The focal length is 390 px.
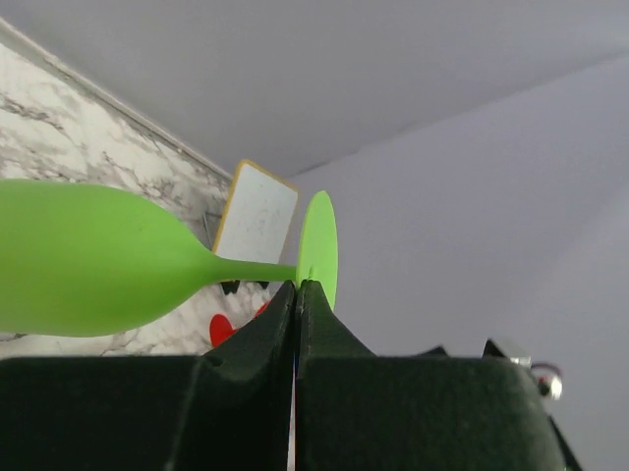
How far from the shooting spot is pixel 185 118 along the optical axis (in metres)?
0.691

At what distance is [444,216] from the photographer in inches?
33.54

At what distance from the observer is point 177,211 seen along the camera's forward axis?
65.6 centimetres

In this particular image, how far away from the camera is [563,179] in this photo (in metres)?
0.777

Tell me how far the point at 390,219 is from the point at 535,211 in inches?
11.75

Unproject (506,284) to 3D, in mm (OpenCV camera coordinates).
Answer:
(385, 89, 782)

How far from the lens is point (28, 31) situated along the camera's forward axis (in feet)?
1.548

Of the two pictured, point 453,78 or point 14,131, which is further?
point 453,78

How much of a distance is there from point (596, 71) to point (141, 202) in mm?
959

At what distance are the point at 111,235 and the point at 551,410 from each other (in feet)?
2.722

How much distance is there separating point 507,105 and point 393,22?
40.3cm

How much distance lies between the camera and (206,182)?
0.783 meters

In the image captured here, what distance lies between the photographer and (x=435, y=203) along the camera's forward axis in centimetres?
86.4

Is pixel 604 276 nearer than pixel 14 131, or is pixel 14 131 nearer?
pixel 14 131

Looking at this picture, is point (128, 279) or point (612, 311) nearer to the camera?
point (128, 279)

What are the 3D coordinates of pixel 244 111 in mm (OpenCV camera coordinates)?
(-137, -239, 710)

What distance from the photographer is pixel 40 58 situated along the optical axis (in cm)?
47.8

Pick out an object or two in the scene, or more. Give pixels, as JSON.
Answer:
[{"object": "glass", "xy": [88, 259]}]
